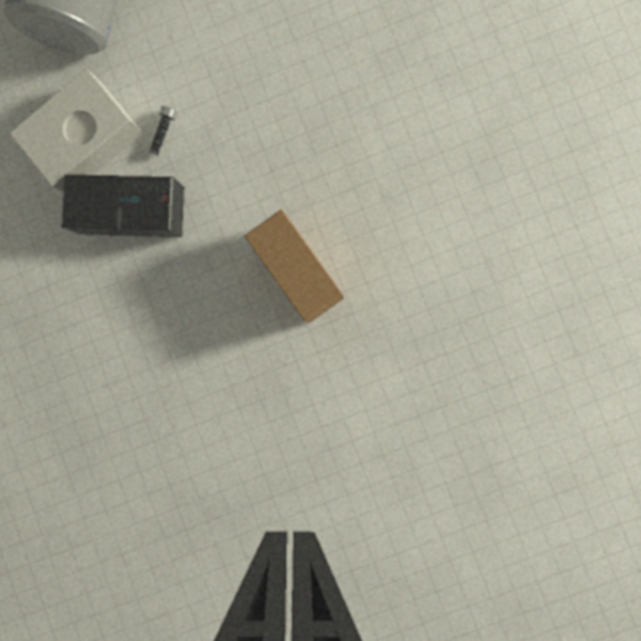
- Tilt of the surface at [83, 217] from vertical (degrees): 90
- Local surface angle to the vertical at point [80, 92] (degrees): 90
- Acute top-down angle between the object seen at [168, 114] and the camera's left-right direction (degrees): 70
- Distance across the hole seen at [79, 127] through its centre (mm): 24
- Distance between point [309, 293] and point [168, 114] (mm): 168
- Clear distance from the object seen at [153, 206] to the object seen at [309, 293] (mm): 52
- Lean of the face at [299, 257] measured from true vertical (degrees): 90
